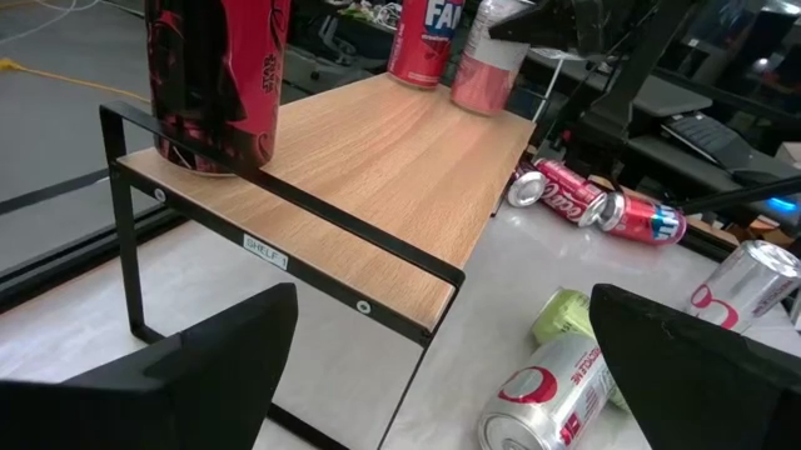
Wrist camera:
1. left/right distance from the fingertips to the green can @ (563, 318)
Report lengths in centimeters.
right by 13.5 cm
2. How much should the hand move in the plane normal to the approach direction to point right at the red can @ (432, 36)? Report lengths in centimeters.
right by 2.0 cm, up by 10.3 cm
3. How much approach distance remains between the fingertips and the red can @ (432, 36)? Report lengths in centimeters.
roughly 39.5 cm
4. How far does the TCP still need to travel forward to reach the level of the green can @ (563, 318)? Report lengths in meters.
roughly 0.223 m
